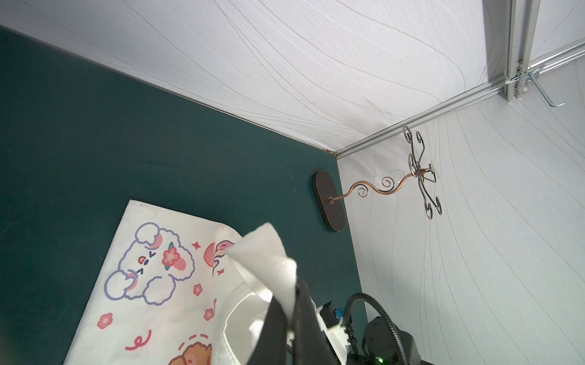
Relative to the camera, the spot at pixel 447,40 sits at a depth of 44.4cm.
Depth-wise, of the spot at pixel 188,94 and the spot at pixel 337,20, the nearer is the spot at pixel 337,20.
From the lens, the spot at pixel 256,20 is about 35.8cm away.
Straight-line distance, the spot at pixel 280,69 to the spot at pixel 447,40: 36.8cm.
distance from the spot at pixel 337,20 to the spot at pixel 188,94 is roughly 35.5cm
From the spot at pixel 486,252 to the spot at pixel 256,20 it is 79.9cm.
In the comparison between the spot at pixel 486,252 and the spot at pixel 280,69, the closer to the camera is the spot at pixel 280,69.
